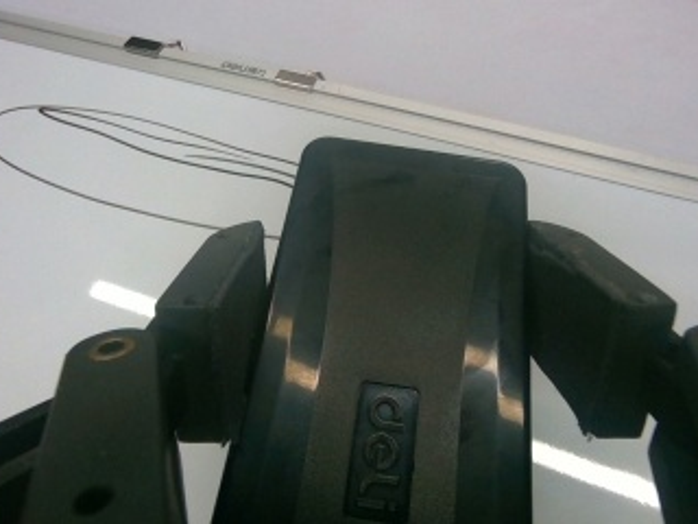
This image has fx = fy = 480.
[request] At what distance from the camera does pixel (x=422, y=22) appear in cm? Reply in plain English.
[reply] It's roughly 25.0 centimeters from the lens.
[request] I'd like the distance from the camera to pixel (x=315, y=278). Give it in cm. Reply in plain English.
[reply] Roughly 8.5 centimeters.
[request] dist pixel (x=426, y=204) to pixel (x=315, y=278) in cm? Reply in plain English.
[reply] About 2.6 centimeters apart.
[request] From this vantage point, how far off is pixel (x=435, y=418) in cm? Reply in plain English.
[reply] It's about 7.3 centimeters away.
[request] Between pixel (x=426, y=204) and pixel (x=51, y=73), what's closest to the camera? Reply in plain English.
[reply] Pixel (x=426, y=204) is closer.
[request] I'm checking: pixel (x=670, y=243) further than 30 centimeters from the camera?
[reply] No.
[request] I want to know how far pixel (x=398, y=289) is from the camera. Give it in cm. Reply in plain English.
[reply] Close to 8.3 centimeters.
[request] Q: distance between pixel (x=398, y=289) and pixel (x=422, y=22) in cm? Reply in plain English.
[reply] Straight line: 21.5 centimeters.
